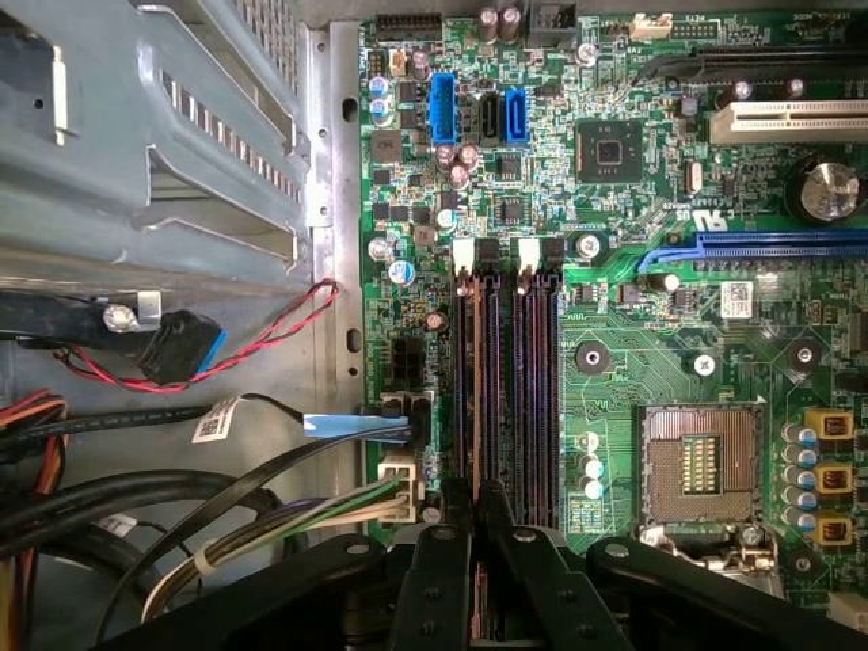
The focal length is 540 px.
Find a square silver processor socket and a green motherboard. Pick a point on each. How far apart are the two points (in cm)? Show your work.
Square silver processor socket: pixel (700, 460), depth ≈ 18.9 cm
Green motherboard: pixel (653, 204), depth ≈ 18.7 cm
Gap in the image plane ≈ 9.2 cm
Depth gap = 18.9 - 18.7 = 0.2 cm
Straight-line distance = sqrt(gap in the image plane^2 + depth gap^2) = sqrt(9.2^2 + 0.2^2) = 9.2 cm
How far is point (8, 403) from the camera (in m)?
0.204
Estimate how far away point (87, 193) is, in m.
0.070
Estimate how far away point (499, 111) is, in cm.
18.0
